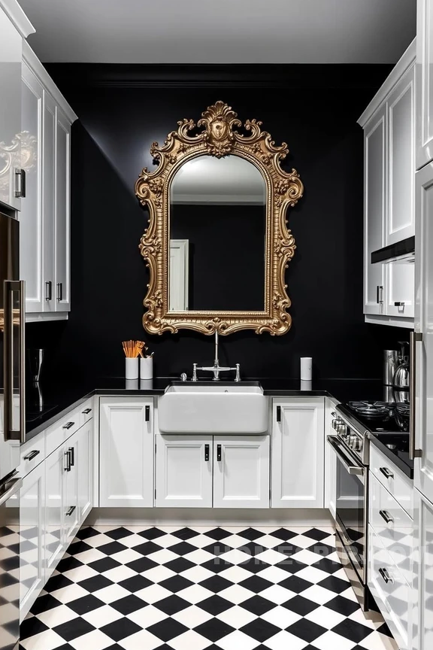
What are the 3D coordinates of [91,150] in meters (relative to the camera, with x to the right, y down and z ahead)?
(-0.85, -1.18, 3.89)

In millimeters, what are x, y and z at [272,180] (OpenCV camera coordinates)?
(375, -970, 3865)

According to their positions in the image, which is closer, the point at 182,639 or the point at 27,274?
the point at 182,639

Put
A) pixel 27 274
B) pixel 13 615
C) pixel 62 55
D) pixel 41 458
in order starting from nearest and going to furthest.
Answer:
pixel 13 615
pixel 41 458
pixel 27 274
pixel 62 55

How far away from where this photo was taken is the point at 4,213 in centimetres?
205

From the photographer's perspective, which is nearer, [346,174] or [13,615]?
[13,615]

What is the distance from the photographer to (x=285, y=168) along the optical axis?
3.90m

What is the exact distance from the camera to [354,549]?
262cm

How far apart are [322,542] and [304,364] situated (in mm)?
1105

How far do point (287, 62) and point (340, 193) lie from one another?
920 mm

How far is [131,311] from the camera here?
3.93m

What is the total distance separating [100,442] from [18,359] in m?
1.63

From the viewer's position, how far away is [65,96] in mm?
3876

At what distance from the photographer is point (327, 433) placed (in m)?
3.47

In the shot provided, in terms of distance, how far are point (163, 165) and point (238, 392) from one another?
1585mm

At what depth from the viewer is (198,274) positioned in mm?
3889

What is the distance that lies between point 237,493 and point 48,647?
1.50 metres

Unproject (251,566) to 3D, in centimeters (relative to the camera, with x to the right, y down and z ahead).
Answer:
(18, 125, 296)

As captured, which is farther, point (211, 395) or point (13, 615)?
point (211, 395)

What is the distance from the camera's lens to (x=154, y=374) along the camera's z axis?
394cm

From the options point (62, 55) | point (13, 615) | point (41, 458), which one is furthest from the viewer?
point (62, 55)

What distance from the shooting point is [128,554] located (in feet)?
10.2

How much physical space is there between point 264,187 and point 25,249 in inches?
67.6
